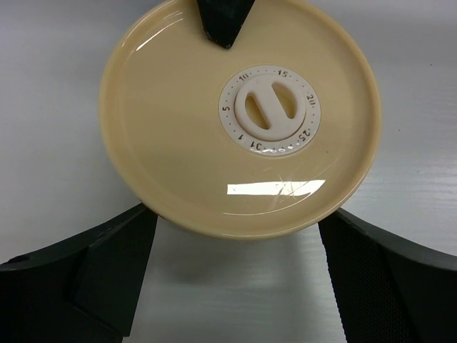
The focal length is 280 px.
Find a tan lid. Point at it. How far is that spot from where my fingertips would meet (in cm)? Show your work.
Where the fingertips would meet: pixel (233, 207), depth ≈ 14.9 cm
Tan lid: pixel (265, 185), depth ≈ 11.0 cm
Ahead = object depth - fingertip depth = 11.0 - 14.9 = -3.9 cm
Right of the fingertips ≈ 1.2 cm
Down from the fingertips ≈ -1.4 cm
Straight-line distance = sqrt(ahead^2 + right^2 + down^2) = sqrt((-3.9)^2 + 1.2^2 + (-1.4)^2) = 4.3 cm
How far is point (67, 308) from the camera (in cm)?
7.5
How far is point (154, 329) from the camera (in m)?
0.150
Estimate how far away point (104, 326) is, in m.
0.095
